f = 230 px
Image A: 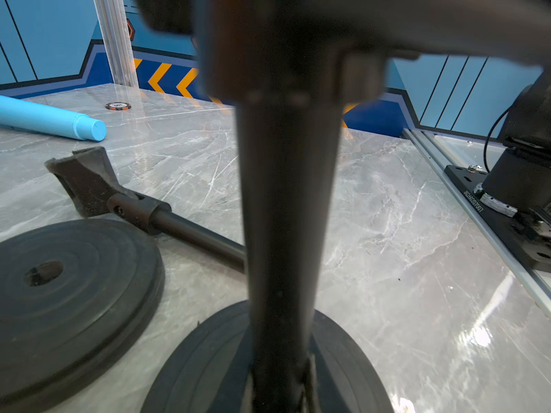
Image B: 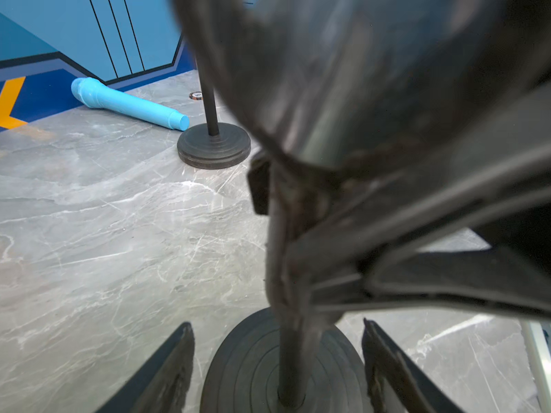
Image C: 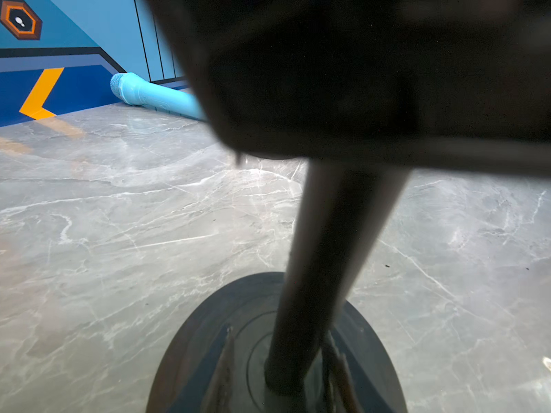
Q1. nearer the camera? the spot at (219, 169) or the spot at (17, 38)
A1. spot at (219, 169)

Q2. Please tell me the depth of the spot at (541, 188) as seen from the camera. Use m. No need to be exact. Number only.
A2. 0.30

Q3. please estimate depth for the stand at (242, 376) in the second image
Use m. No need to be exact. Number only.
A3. 0.16

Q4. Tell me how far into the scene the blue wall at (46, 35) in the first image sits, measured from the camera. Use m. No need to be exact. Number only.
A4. 0.46

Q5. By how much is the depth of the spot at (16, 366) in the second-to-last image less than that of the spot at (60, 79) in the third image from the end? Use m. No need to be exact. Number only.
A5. 0.33

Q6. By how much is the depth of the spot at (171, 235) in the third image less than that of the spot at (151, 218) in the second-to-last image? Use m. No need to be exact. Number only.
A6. 0.08

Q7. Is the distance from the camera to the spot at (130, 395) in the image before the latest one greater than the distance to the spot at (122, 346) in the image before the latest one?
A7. no

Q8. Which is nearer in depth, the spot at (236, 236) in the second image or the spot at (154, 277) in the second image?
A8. spot at (154, 277) in the second image

